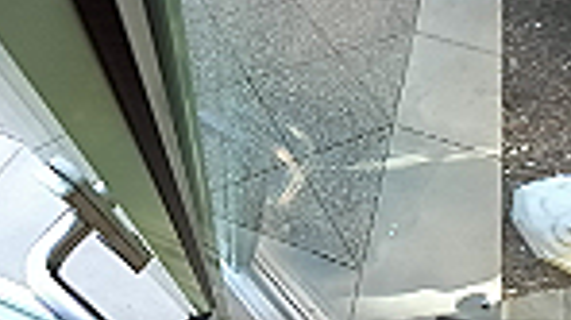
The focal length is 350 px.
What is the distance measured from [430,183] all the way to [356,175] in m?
0.27

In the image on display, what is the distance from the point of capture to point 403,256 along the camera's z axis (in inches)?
45.27

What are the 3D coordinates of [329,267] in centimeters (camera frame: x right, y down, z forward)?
(14.4, 35.3, 113.6)

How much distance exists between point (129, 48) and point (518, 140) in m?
1.60

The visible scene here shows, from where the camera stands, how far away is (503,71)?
157.5cm

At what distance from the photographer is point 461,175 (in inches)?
51.43

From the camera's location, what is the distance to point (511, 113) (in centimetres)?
147.0

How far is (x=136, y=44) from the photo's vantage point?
0.16 meters

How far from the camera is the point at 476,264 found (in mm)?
1161

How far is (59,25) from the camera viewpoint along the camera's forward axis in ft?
0.42

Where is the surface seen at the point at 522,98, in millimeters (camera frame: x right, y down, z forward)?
(1012, -264, 1500)

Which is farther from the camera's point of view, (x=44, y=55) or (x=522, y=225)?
(x=522, y=225)

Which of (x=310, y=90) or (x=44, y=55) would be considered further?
(x=310, y=90)

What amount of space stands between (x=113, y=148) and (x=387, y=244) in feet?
3.62

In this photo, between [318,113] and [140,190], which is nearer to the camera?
[140,190]

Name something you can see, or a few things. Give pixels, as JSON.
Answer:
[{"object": "door handle", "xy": [44, 264]}]

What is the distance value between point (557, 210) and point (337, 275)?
0.72 metres

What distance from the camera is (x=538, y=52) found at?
5.290 ft
